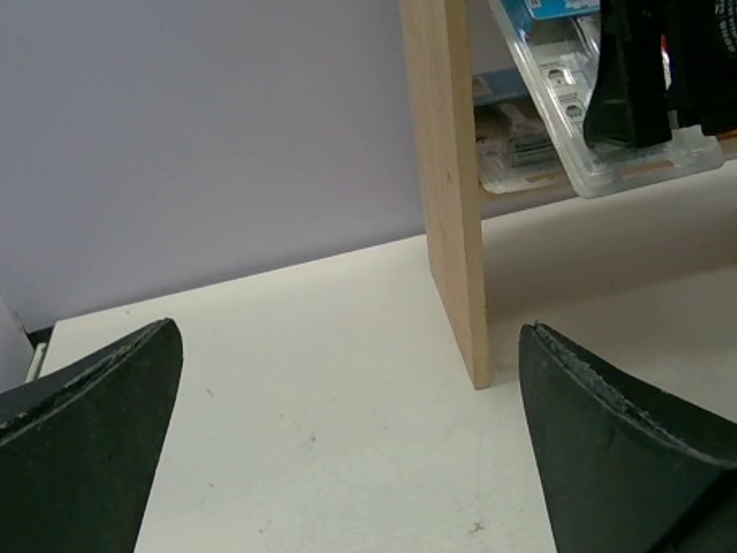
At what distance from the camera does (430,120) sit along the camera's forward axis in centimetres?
52.3

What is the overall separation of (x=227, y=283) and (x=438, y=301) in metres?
0.271

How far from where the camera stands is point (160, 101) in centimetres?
66.4

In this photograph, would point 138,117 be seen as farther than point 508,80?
Yes

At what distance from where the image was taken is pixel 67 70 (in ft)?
2.063

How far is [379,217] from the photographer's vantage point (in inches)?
31.40

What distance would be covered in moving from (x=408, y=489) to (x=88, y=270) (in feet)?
1.558

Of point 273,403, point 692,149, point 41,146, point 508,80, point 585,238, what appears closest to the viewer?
point 692,149

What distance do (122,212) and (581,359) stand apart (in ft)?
2.288

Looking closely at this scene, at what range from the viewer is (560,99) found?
390mm

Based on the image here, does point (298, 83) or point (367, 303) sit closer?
point (298, 83)

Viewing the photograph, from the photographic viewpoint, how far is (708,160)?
381 mm

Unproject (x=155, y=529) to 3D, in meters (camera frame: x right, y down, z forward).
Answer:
(-0.176, 0.209, 0.530)

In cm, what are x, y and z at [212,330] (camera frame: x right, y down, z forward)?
(-17.8, 6.1, 72.8)

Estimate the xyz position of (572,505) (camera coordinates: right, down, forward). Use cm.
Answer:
(3.6, 4.0, 11.1)

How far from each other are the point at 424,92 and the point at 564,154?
6.99 inches

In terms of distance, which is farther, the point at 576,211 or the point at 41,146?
the point at 576,211

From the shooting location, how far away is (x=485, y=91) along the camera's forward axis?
0.567 m

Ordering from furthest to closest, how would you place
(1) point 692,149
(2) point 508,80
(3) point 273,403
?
1. (3) point 273,403
2. (2) point 508,80
3. (1) point 692,149

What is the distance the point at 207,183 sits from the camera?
72.7cm

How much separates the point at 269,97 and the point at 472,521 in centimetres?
46.6

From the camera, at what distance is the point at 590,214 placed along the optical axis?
796 millimetres

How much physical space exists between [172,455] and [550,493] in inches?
20.77
